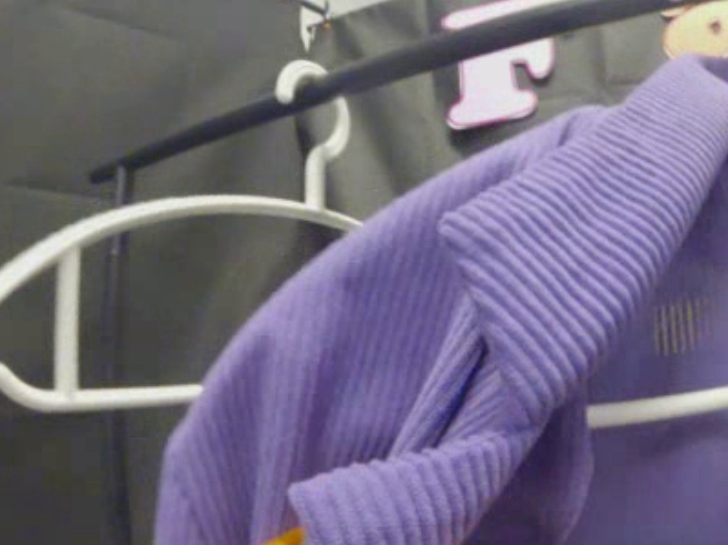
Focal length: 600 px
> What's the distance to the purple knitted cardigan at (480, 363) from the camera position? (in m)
It's 0.119 m away.
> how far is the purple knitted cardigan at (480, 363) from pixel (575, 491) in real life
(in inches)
Roughly 2.4 in.
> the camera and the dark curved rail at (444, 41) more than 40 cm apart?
No.
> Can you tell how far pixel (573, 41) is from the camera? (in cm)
97.4 cm, roughly.
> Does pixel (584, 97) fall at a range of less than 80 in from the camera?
Yes.
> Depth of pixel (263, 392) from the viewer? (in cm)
Estimated at 14.5 cm.
